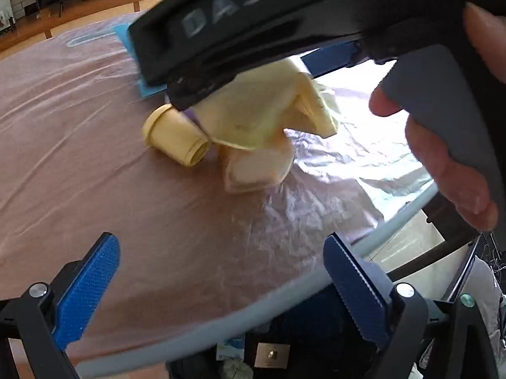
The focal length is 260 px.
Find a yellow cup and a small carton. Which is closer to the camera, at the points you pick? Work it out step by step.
Yellow cup: at (176, 137), depth: about 17.4 cm
Small carton: at (229, 350), depth: about 34.3 cm
Comparison: 17.4 < 34.3
Answer: yellow cup
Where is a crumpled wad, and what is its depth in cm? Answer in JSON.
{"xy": [235, 374], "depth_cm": 30.7}
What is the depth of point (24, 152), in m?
0.193
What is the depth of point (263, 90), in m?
0.125
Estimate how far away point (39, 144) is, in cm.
20.0
